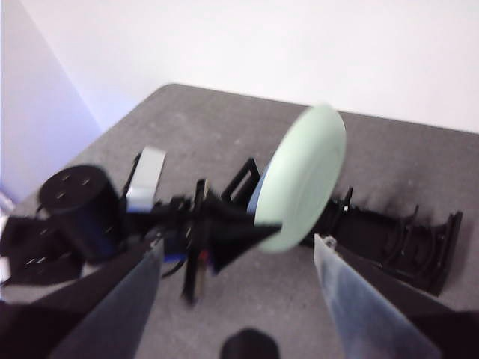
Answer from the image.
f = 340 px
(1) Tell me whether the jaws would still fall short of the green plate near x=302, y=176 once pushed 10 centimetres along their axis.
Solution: Yes
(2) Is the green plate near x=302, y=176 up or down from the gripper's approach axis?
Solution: Down
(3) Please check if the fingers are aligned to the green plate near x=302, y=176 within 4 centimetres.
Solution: No
